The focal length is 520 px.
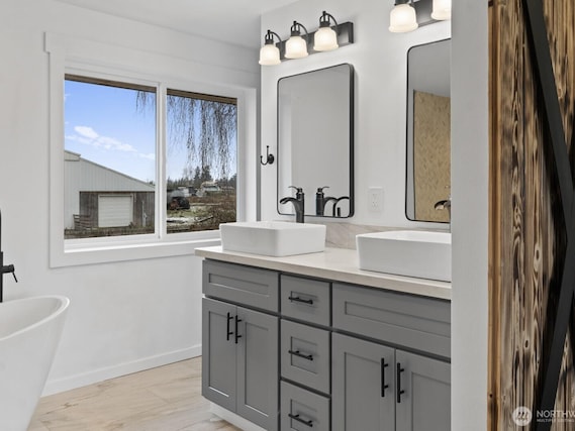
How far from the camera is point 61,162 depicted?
123 inches

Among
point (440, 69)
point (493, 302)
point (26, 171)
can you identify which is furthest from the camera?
point (26, 171)

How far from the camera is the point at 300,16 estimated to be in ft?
10.3

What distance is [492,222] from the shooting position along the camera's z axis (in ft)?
4.22

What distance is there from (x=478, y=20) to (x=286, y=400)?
174 cm

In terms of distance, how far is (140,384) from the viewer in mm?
3281

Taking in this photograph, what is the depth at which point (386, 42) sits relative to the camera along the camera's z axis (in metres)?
2.70

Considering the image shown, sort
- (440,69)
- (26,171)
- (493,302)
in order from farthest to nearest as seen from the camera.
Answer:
(26,171) > (440,69) > (493,302)

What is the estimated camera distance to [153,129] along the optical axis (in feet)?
12.3

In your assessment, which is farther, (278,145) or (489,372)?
(278,145)

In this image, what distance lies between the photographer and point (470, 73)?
133cm

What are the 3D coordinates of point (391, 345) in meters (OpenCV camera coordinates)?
(0.38, 0.48, 1.94)

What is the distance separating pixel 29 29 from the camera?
9.70ft

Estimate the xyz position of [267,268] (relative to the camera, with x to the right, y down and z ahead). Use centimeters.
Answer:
(-9, 25, 241)

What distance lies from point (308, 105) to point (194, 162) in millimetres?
1208

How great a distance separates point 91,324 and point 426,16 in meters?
2.62

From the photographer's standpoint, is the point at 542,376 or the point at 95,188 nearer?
the point at 542,376

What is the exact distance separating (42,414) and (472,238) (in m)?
2.57

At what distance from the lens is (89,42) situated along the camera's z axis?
3.18 m

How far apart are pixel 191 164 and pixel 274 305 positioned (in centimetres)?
185

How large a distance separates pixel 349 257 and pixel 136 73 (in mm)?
2037

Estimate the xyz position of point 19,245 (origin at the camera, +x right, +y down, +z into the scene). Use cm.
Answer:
(-153, 17, 298)

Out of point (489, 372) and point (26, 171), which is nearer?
point (489, 372)
